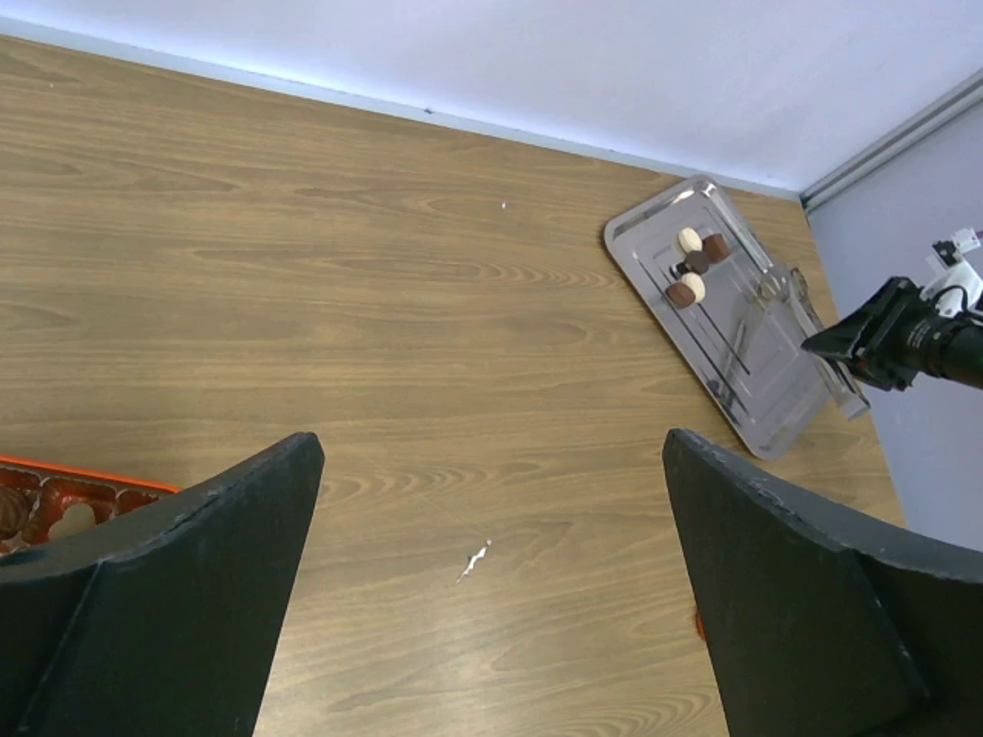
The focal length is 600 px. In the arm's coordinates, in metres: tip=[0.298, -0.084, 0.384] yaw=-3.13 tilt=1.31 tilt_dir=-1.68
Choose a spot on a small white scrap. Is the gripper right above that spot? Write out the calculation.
Small white scrap: pixel (472, 561)
Spot straight below the gripper: (301, 569)
Gap right in the picture ≈ 0.144 m
Gap up in the picture ≈ 0.012 m
Picture right, in the arm's axes = (cos(yaw), sin(yaw)) = (cos(-3.13), sin(-3.13)) = (-1.000, -0.012)
Picture up, in the arm's axes = (-sin(yaw), cos(yaw)) = (0.012, -1.000)
Move = gap right × picture right + gap up × picture up = 0.144 × (-1.000, -0.012) + 0.012 × (0.012, -1.000) = (-0.144, -0.014) m
Target = tip + move = (0.298, -0.084) + (-0.144, -0.014) = (0.154, -0.098) m
Length of the move = √((-0.144)² + (-0.014)²) = 0.145 m
Lined up (within 0.02 m)? 0.145 ≥ 0.02, so no
